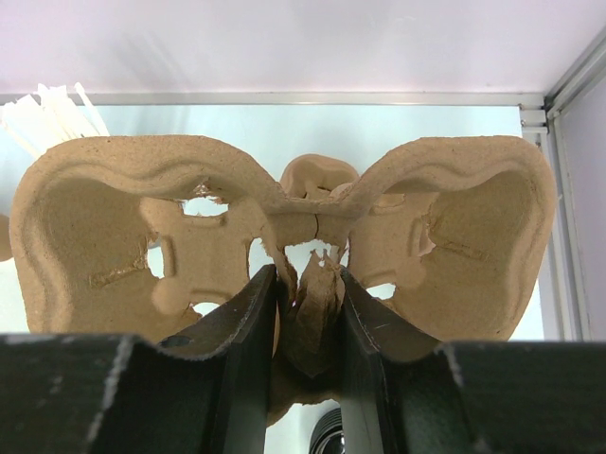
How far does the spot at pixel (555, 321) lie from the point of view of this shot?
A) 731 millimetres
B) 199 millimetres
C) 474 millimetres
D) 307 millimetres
C)
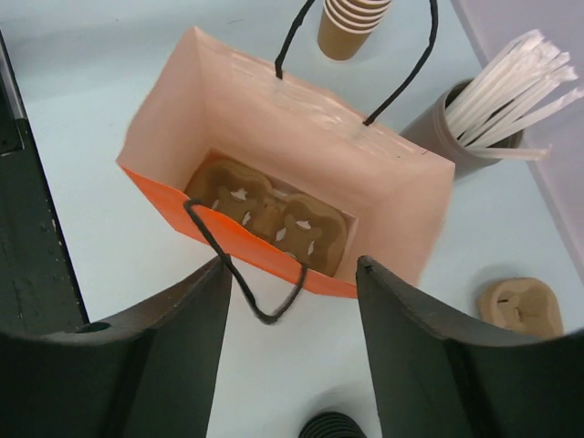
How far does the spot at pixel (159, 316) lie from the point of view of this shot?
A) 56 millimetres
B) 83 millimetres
B)
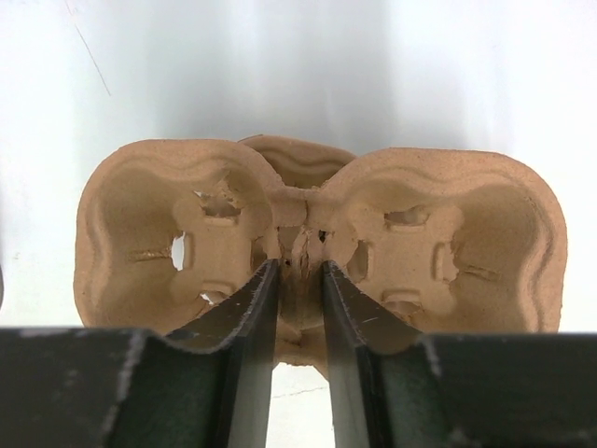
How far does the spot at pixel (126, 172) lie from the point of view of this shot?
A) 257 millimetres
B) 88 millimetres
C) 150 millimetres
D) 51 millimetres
C)
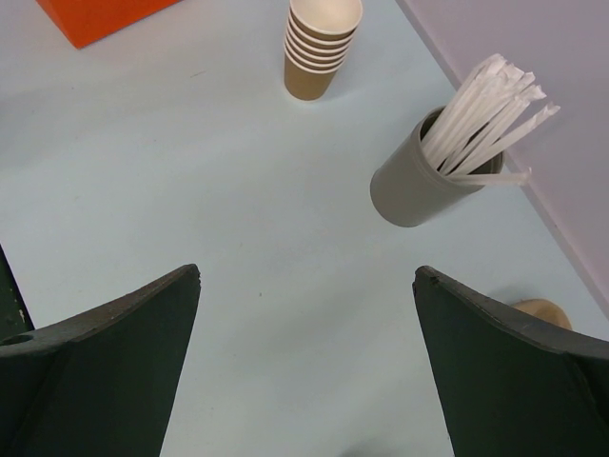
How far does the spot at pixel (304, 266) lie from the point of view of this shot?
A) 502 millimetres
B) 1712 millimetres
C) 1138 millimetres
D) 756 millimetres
A)
